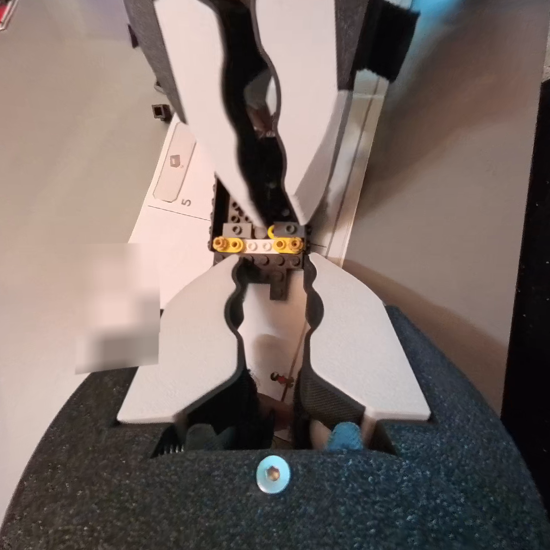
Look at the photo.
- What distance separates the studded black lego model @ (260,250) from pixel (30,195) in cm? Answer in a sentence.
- The studded black lego model @ (260,250) and pixel (30,195) sit about 18.5cm from each other.
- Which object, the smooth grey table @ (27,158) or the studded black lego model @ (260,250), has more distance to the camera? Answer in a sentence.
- Out of the smooth grey table @ (27,158) and the studded black lego model @ (260,250), the one further from the camera is the smooth grey table.
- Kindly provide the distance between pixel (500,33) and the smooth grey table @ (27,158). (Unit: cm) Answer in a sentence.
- The vector from pixel (500,33) to the smooth grey table @ (27,158) has a length of 32.9cm.
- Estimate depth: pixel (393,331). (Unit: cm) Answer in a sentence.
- In this image, the depth of pixel (393,331) is roughly 8.4cm.
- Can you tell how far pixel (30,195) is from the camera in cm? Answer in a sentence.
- From the look of it, pixel (30,195) is 20.7cm from the camera.
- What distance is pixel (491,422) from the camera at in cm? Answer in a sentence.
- The depth of pixel (491,422) is 6.0cm.
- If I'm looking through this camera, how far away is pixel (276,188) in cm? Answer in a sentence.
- Pixel (276,188) is at a depth of 14.9cm.
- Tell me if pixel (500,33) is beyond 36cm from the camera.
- No
